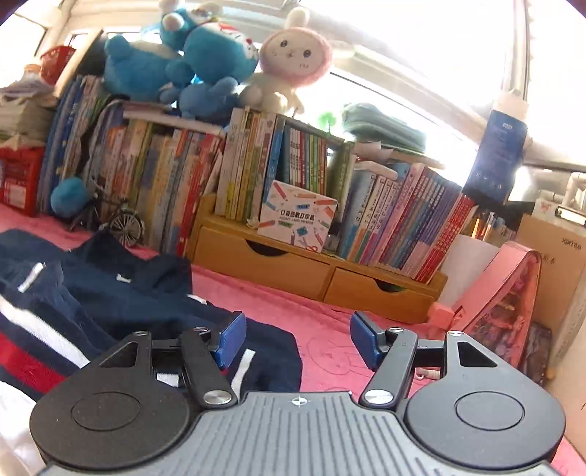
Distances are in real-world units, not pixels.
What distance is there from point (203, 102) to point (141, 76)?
0.139 meters

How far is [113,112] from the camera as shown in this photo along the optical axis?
0.370m

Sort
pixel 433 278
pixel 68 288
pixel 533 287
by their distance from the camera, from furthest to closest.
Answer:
pixel 433 278 > pixel 533 287 > pixel 68 288

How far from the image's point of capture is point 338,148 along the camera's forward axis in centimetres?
49.7

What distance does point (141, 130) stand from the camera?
15.84 inches

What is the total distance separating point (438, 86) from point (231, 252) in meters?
0.657

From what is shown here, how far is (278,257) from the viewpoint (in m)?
0.464

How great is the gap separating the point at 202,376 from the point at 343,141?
50.3cm

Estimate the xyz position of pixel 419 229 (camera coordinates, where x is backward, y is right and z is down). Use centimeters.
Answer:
(-52.5, 24.6, -4.8)

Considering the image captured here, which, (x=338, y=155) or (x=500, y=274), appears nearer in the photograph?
(x=500, y=274)

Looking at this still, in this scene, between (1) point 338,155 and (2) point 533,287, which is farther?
(1) point 338,155

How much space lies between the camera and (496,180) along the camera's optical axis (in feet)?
1.521

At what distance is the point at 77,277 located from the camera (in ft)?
0.736

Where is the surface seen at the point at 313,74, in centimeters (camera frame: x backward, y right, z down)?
(-47.2, 2.8, -36.2)

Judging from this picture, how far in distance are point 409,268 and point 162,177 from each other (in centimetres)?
51.8

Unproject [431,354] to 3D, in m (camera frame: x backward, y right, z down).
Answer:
(-0.086, 0.048, 0.037)

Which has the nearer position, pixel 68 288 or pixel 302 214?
pixel 68 288

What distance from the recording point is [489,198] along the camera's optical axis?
48.1cm

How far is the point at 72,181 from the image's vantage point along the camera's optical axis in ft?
1.144

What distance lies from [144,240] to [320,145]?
0.375 meters

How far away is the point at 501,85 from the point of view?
55.6 centimetres

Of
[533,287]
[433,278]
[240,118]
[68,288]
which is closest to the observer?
[68,288]

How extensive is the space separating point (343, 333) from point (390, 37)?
0.702 meters
